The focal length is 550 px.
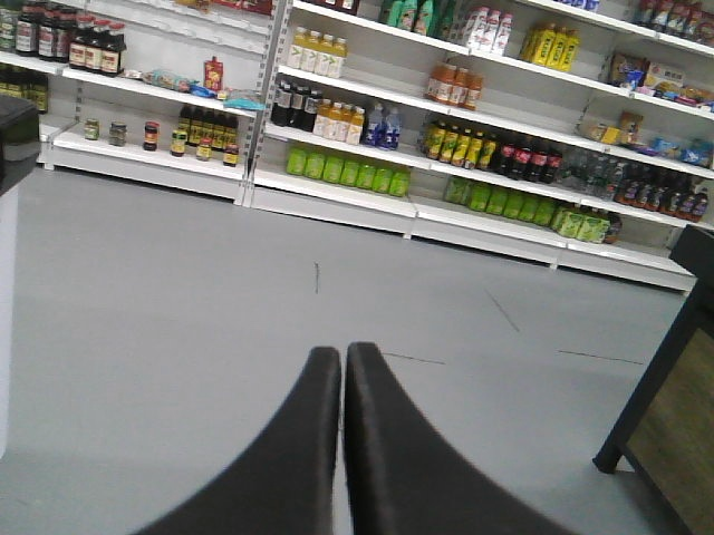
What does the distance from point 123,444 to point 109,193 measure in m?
1.568

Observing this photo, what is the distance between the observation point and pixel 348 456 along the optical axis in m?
0.103

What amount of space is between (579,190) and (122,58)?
2.632 m

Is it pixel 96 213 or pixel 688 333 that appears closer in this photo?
pixel 688 333

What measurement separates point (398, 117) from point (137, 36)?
4.592ft

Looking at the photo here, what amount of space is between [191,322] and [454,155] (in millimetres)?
1798

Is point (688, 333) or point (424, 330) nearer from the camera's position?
point (688, 333)

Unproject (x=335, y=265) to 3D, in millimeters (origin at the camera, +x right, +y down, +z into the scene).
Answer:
(-41, 93, 2433)

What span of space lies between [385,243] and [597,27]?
1651 mm

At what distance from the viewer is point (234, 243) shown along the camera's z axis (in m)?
2.395

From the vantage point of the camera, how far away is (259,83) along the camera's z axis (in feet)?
9.737

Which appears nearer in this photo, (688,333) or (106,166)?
(688,333)

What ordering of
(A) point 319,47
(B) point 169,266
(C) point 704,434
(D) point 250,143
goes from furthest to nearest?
(D) point 250,143, (A) point 319,47, (B) point 169,266, (C) point 704,434

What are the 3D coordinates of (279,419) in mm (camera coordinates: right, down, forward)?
(-11, 30, 96)

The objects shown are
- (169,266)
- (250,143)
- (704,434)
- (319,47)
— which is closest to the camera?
(704,434)

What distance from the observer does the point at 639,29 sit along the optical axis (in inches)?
108.98

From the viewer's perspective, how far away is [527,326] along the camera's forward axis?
2380 millimetres

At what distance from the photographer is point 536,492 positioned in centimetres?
145.9

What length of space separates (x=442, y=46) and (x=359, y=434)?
2.792 metres

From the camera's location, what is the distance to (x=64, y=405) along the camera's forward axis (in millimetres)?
1321

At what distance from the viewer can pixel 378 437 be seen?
0.089m

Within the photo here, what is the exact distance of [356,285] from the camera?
7.581ft

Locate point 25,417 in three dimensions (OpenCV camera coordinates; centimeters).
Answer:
(-72.2, 39.1, 125.9)
